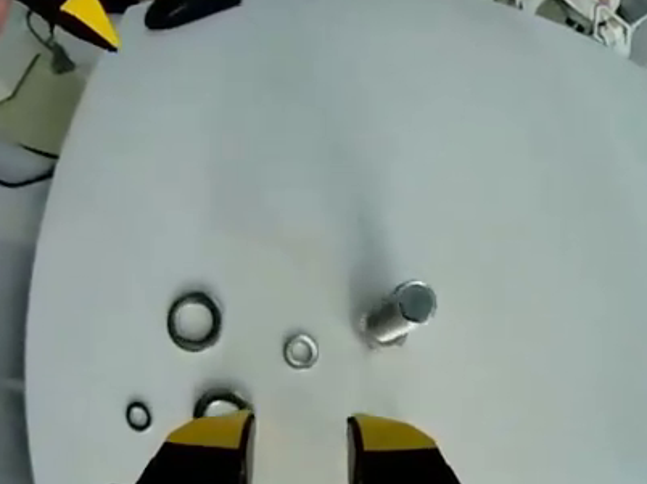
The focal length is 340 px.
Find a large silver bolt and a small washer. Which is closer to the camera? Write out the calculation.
Large silver bolt: pixel (407, 309), depth ~ 12.4 cm
Small washer: pixel (197, 298), depth ~ 19.7 cm
Compare the depths: 12.4 < 19.7
Closer to the camera: large silver bolt
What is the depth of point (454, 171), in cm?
21.7
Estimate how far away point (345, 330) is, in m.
0.189
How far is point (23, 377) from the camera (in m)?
0.193
